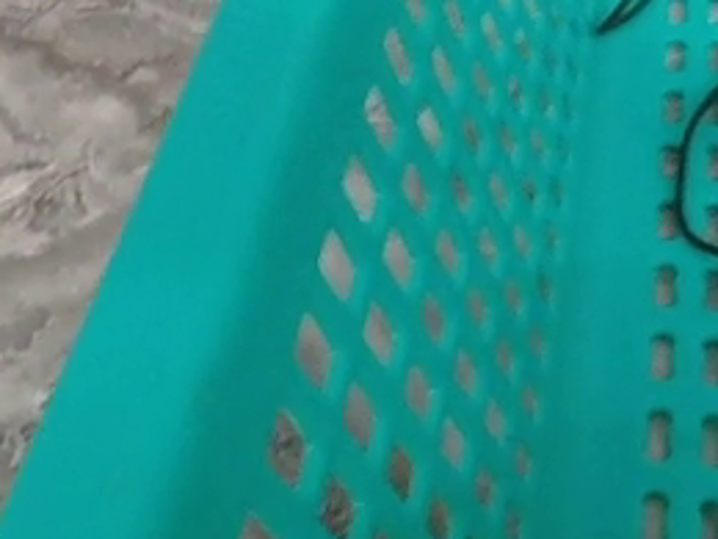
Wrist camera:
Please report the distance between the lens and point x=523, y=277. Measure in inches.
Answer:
It's roughly 7.0 inches from the lens.
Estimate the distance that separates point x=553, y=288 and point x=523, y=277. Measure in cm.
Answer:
I get 1.6 centimeters.
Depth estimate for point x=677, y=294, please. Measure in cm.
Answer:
About 19.5 centimeters.
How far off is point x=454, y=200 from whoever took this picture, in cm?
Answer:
Its depth is about 14.8 centimeters.
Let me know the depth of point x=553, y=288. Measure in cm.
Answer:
Roughly 19.1 centimeters from the viewpoint.
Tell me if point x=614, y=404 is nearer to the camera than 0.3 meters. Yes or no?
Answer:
Yes
